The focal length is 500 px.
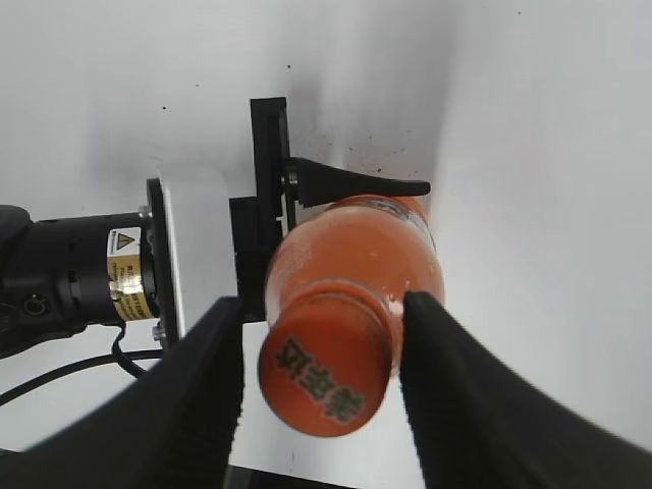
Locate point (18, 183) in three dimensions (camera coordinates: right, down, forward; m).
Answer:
(-0.233, -0.031, 0.379)

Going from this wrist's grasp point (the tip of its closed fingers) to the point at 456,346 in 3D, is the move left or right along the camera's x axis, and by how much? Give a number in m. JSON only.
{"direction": "right", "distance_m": 0.025}

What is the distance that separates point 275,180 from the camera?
236 millimetres

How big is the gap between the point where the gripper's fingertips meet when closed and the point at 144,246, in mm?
133

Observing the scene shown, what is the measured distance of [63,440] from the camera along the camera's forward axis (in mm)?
66

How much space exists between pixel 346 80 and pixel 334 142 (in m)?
0.04

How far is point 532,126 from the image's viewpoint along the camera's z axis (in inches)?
12.37

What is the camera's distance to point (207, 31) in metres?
0.33

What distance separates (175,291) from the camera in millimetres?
163

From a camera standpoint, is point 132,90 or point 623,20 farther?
point 132,90

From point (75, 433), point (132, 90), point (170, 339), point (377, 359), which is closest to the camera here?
point (75, 433)

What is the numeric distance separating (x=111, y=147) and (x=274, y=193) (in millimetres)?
187

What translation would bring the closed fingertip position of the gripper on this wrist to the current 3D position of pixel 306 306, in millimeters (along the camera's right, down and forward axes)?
(-3, -9, -18)

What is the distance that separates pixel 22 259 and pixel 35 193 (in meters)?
0.18

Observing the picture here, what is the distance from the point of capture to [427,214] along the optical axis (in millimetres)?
335

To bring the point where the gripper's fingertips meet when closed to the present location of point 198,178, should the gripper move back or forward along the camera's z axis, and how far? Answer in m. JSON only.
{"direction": "forward", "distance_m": 0.044}

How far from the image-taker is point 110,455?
0.06 m

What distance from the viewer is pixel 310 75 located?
329mm

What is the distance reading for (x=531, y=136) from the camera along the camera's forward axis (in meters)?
0.32

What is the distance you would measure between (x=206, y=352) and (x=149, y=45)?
30.8 centimetres

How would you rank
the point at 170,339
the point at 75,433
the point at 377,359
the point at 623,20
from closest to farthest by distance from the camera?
the point at 75,433 < the point at 377,359 < the point at 170,339 < the point at 623,20

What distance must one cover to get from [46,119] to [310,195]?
246 mm

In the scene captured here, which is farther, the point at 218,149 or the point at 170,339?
the point at 218,149

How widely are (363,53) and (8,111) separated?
26.2 centimetres

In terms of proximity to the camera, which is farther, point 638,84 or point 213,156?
point 213,156

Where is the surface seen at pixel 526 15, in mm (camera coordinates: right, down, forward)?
(119, -126, 303)

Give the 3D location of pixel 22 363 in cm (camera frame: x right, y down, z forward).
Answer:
(-24.0, 10.9, 39.6)
